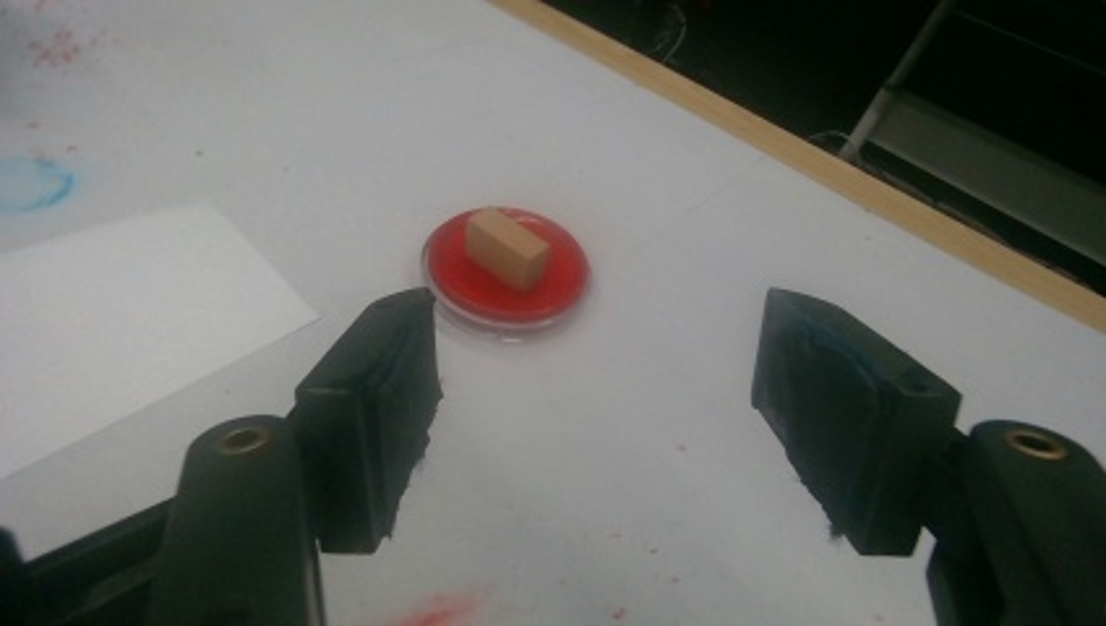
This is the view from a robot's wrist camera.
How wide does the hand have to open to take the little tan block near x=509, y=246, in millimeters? For the little tan block near x=509, y=246, the width is 23 millimetres.
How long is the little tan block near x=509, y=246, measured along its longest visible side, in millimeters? The length of the little tan block near x=509, y=246 is about 39 millimetres.
